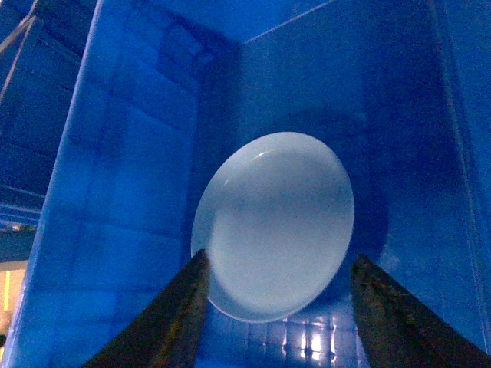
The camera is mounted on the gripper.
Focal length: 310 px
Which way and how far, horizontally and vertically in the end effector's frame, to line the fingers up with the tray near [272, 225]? right: 1.1 centimeters and down: 12.2 centimeters
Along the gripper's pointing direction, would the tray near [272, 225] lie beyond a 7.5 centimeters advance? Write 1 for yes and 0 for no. 1
